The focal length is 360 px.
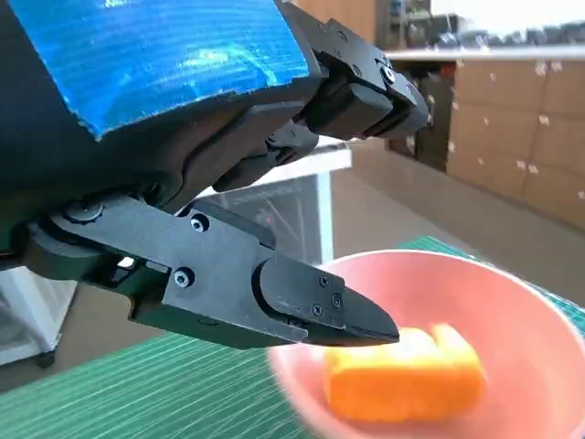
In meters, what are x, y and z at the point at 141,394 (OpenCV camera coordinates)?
(-0.138, 0.159, 0.328)

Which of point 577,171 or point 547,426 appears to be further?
point 577,171

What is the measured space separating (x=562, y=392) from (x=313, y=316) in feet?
0.68

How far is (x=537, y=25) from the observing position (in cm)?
203.9

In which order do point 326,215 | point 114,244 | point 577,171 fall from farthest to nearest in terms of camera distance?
1. point 577,171
2. point 326,215
3. point 114,244

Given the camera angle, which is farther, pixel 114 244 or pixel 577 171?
pixel 577 171

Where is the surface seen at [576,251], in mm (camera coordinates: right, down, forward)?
(1347, 138, 1676)

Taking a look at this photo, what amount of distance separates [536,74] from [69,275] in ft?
8.12

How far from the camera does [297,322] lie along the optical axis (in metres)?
0.10

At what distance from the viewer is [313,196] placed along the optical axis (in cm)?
124.5

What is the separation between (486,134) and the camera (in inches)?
90.28

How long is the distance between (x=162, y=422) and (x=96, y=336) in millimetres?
1454

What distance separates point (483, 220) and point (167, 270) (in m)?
2.23

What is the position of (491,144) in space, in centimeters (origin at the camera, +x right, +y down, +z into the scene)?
(127.9, -49.8, 227.5)

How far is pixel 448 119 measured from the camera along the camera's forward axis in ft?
8.45

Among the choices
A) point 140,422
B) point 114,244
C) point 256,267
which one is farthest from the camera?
point 140,422

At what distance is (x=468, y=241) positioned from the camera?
1834mm

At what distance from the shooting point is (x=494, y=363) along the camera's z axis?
266mm

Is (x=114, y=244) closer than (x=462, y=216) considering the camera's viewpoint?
Yes

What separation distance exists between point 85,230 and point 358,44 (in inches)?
3.46

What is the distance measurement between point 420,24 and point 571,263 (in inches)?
84.64

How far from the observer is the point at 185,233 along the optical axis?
0.08m

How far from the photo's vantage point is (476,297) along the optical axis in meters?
0.29
